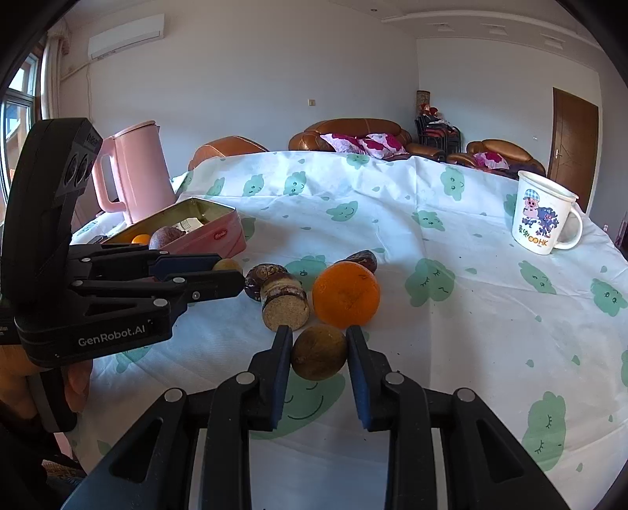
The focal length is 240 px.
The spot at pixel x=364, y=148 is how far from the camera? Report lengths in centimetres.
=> It's about 242.3 centimetres away.
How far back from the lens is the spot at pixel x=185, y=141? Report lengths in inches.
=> It's 74.2 inches away.
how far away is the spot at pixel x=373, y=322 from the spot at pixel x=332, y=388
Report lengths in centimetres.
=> About 6.1 centimetres apart.
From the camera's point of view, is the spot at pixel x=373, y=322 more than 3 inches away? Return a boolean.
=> True
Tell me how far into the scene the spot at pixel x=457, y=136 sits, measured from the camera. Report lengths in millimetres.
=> Approximately 3101 millimetres.
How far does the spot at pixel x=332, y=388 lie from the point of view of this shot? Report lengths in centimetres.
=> Depth: 13.2 centimetres.
